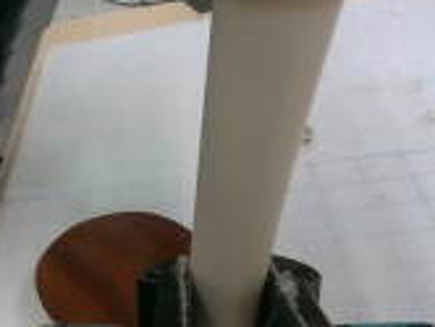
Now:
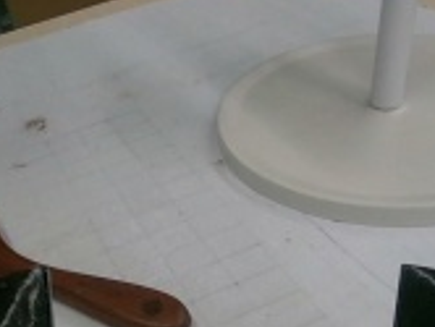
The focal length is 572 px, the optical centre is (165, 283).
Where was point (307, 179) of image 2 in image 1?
out of view
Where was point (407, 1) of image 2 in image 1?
out of view
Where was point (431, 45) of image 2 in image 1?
out of view
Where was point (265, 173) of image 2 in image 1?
out of view
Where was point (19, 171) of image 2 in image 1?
hidden
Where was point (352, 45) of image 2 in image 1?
out of view
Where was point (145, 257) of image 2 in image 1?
out of view
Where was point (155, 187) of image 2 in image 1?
out of view
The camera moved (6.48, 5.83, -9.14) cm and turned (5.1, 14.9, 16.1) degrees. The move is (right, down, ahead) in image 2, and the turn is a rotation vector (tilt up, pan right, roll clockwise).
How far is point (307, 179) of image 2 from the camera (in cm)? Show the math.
In image 1: out of view, so can't triangulate
Estimated depth ≈ 31.0 cm
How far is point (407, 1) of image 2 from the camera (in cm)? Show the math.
In image 1: out of view, so can't triangulate
Estimated depth ≈ 30.4 cm
